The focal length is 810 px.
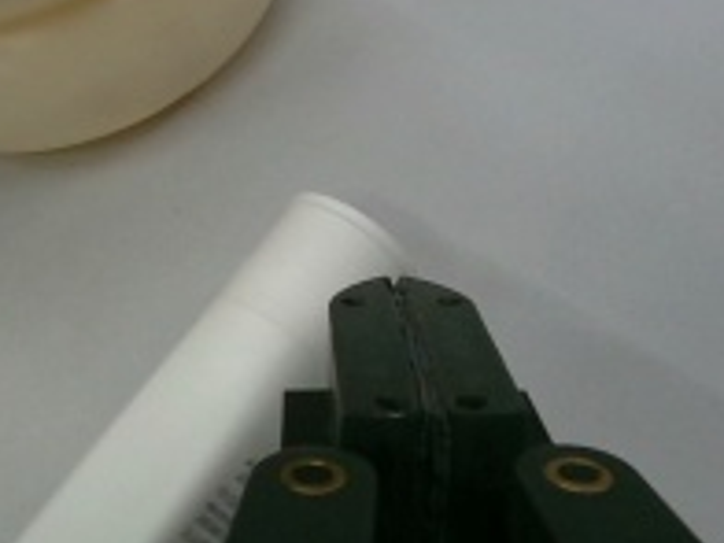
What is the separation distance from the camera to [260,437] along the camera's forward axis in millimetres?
100

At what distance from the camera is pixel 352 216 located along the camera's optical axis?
0.13 meters

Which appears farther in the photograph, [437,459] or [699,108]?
[699,108]

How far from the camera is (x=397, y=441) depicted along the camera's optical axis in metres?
0.08

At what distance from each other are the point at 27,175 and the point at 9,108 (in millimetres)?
21

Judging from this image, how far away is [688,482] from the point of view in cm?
11.5

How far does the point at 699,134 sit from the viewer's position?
0.15 metres

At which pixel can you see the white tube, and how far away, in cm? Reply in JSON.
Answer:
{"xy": [171, 404], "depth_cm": 10.3}

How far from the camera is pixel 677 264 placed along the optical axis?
0.13 m

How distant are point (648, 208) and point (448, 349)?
0.07 meters

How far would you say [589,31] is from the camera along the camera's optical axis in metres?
0.16

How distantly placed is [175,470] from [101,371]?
0.05m

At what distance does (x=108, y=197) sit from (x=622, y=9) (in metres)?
0.11

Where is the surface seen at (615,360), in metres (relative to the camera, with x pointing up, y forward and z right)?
(-0.014, 0.126, 0.039)

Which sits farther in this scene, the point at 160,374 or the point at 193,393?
the point at 160,374

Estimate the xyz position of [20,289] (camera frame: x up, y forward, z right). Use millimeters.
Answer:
(-4, 149, -65)

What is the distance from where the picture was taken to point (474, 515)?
0.08m

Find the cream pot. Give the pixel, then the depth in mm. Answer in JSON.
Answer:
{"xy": [24, 16], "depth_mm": 137}

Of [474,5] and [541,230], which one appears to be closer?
[541,230]
